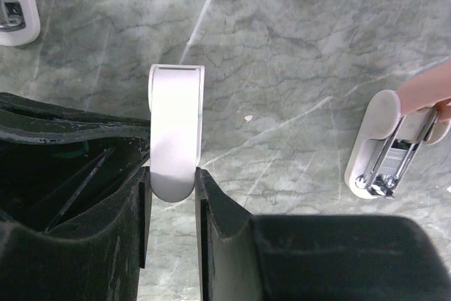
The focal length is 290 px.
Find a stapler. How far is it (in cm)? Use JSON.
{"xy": [175, 131], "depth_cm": 13.5}
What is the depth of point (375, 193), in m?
0.161
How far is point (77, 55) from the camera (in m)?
0.162
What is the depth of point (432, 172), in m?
0.174
